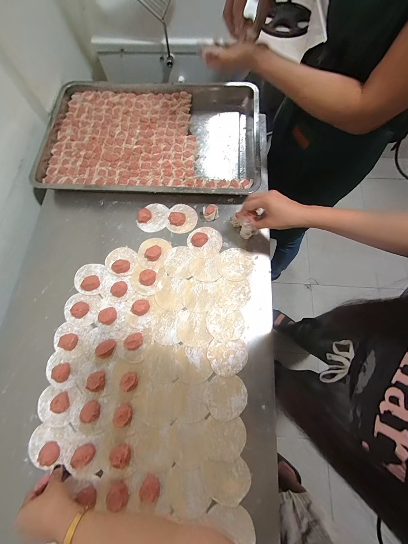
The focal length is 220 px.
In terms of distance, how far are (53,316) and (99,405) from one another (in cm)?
22.0

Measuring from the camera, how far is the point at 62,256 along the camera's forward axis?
1.800ft

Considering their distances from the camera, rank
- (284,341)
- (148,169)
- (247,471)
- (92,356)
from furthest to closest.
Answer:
(284,341) > (148,169) > (92,356) > (247,471)

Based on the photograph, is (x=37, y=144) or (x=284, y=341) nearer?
(x=37, y=144)

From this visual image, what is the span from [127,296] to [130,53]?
2.532 feet

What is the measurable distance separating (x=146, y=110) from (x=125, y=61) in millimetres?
234

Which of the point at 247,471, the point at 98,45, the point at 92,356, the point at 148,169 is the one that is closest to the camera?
the point at 247,471

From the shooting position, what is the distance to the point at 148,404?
432mm

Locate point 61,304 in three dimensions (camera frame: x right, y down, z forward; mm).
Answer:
(-329, 75, 504)

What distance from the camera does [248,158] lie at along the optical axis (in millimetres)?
615

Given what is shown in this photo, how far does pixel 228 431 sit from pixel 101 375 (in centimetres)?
27.2

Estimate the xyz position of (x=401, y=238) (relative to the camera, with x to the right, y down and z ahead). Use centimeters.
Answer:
(30.6, -5.2, 34.0)

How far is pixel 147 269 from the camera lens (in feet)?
1.66

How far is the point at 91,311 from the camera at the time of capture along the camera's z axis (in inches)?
19.33

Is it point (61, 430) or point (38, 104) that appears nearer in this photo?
point (61, 430)

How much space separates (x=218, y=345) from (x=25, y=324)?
1.414 ft

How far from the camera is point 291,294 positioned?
130.0 cm

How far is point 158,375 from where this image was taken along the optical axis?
1.469ft

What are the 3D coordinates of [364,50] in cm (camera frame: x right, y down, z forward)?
(27.8, -38.4, 37.9)

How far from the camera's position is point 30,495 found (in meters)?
0.35

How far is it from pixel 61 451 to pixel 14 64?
0.86m

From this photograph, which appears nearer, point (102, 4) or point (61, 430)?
point (61, 430)

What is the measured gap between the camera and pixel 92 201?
1.920ft
